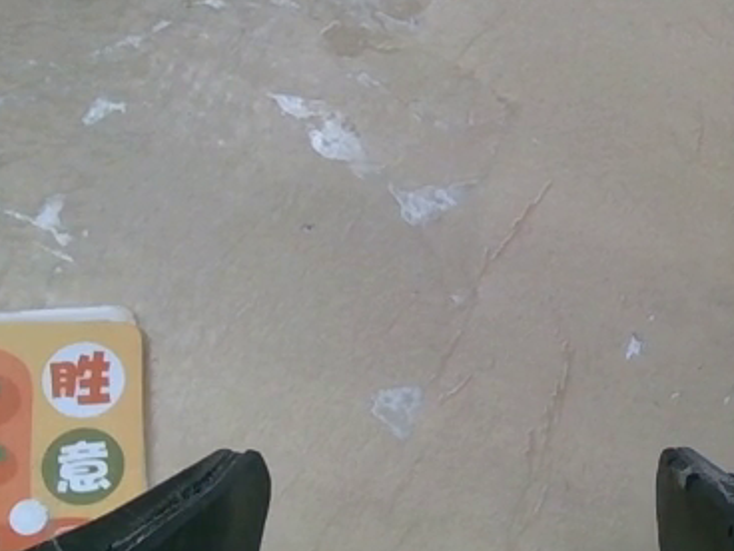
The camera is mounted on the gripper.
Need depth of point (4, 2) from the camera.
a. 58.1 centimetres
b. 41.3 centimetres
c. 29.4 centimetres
c
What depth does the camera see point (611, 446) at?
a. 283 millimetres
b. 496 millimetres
a
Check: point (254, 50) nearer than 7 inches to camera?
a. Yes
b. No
b
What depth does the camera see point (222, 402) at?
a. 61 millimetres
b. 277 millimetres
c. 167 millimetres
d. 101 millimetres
b
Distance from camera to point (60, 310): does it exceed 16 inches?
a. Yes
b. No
b
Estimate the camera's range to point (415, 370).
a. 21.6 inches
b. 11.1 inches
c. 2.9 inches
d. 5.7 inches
b
